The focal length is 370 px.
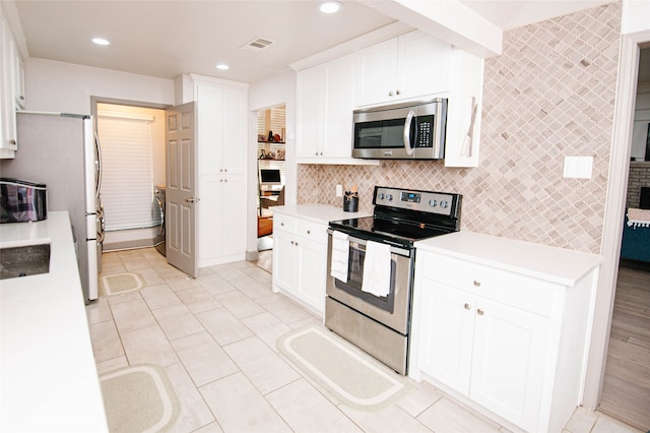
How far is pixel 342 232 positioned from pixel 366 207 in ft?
2.71

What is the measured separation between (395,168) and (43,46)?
11.3 ft

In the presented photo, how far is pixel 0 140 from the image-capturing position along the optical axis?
2.08 meters

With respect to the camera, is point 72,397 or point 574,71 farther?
point 574,71

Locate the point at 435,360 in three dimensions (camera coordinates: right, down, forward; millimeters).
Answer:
(653, 852, 2209)

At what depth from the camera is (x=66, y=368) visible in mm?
838

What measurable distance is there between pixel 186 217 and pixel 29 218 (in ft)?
5.35

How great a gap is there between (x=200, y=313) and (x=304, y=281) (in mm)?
968

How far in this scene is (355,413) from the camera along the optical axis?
205cm

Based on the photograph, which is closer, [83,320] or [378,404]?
[83,320]

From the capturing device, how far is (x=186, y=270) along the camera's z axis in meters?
4.38

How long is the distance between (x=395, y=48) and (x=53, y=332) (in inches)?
102

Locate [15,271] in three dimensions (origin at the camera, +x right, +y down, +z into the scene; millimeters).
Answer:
(-1780, 319, 2145)

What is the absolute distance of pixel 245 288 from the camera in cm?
395

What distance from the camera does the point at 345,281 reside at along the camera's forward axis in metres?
2.71

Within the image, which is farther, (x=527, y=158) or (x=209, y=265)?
(x=209, y=265)

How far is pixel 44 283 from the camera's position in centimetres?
144

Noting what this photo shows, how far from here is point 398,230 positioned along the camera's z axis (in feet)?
8.59

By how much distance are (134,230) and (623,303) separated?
618 cm

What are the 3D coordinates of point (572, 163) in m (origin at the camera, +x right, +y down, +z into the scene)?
(1.42, -0.31, 2.14)

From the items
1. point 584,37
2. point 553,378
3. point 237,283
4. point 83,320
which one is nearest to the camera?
point 83,320

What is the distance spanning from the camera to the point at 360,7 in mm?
2400

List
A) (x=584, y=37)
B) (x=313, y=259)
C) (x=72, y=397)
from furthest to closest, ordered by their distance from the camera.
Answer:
(x=313, y=259) → (x=584, y=37) → (x=72, y=397)
